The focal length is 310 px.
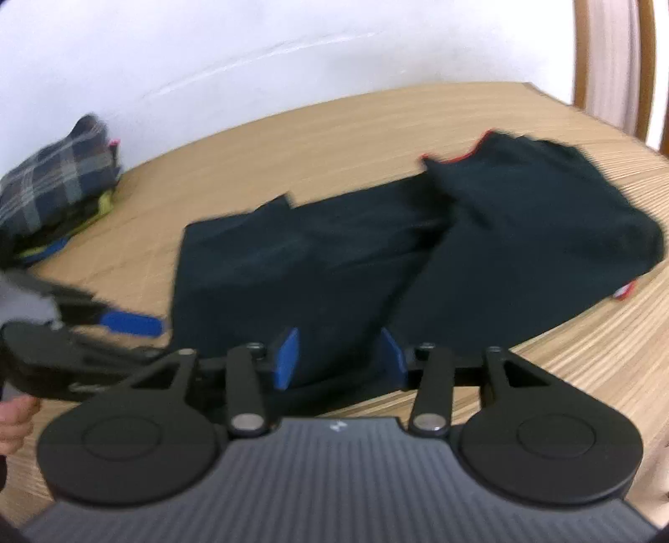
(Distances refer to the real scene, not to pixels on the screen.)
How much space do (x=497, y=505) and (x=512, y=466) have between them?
1.0 cm

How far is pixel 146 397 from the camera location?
62mm

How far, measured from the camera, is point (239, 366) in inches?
3.36

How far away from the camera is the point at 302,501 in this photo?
40 mm

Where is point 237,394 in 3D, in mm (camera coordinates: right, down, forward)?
(-25, 28, 71)

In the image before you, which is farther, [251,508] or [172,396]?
[172,396]

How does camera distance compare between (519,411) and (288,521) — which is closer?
(288,521)

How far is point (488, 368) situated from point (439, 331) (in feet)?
0.415

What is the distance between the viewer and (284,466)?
4.8 cm

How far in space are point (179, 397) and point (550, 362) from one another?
228 mm

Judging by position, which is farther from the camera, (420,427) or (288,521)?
(420,427)

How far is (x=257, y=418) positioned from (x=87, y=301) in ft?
0.704

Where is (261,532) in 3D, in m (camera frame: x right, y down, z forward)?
(-0.012, 0.037, 0.034)

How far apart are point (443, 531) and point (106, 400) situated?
3.03 inches

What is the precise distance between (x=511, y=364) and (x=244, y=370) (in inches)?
3.17

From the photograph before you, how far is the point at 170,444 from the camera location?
0.161 ft

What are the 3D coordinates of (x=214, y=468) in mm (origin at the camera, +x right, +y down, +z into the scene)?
(-23, 34, 46)

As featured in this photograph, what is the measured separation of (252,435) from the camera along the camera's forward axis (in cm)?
5.7

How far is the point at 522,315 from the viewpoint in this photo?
0.668 feet

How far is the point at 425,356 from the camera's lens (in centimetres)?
10.0

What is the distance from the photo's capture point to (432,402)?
68 millimetres
